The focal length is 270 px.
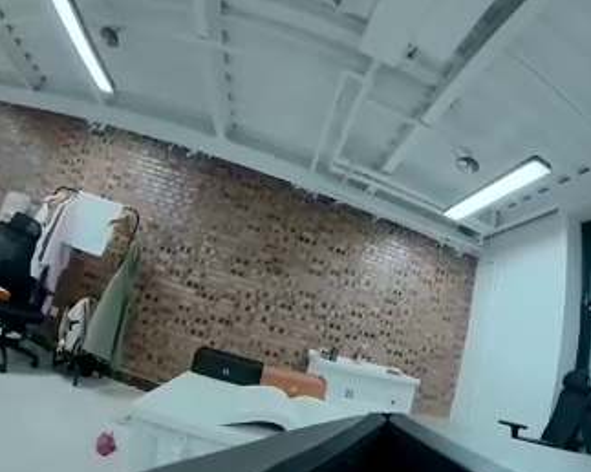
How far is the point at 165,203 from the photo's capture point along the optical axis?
286.8 centimetres

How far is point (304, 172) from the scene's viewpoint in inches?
120.20

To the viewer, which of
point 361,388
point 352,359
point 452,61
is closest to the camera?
point 452,61

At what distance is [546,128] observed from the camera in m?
1.516

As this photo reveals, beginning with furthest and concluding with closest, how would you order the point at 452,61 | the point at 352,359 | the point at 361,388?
the point at 352,359
the point at 361,388
the point at 452,61

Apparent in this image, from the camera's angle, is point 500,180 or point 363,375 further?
point 363,375

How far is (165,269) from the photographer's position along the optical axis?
8.799 feet

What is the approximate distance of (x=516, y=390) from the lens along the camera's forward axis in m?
1.640

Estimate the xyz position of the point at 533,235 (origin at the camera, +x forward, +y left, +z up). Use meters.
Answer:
(2.140, -2.382, 0.102)

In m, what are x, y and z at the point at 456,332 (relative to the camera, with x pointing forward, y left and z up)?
(2.682, -1.841, -1.104)

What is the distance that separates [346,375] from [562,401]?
1.728 metres

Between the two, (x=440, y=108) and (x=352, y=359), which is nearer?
(x=440, y=108)

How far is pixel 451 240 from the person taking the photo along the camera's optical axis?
3.001 m

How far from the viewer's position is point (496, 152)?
1982 millimetres

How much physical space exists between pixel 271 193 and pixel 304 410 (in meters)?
2.532

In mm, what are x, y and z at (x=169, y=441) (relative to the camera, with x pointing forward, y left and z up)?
(492, 296, -412)

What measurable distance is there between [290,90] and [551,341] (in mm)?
3158

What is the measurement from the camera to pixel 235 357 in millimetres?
986

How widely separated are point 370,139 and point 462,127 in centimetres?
88.0

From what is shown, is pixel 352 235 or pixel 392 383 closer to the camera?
pixel 392 383

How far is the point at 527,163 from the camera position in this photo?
1464 mm

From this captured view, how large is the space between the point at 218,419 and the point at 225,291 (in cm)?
216.8

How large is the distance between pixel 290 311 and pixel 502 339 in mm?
2175
